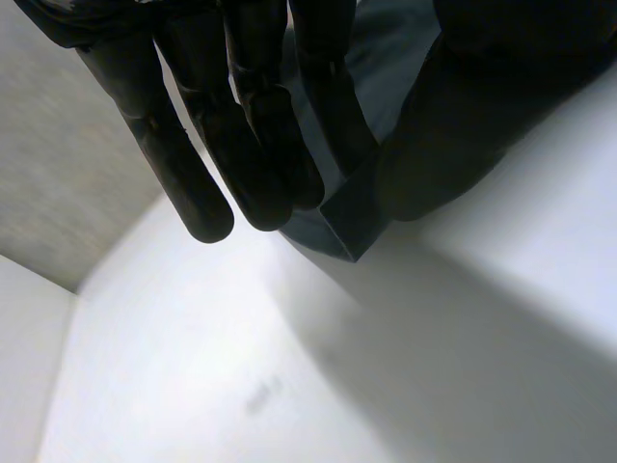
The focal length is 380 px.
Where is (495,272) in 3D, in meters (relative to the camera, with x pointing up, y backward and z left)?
(-0.018, -0.183, -0.090)

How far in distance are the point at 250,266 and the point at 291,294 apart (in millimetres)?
78

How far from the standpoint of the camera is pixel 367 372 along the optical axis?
0.625ft

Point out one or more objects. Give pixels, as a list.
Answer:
- shorts (352, 217)

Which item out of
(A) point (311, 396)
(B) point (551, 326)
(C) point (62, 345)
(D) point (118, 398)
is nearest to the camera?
(B) point (551, 326)

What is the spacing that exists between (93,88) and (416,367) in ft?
2.161

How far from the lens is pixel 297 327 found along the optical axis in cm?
24.4

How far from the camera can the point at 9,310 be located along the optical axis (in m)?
0.534

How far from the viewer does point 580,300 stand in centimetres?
15.4

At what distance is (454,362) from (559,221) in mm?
86

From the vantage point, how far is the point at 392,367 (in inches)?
7.23

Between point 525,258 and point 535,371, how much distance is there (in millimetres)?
55

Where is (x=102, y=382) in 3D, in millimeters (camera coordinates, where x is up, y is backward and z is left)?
(-150, -380, 210)

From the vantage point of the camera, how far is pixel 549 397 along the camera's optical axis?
0.458 feet

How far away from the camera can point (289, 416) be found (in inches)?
8.00

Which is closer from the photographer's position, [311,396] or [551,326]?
[551,326]

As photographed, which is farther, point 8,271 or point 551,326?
point 8,271

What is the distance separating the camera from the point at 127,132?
2.119ft
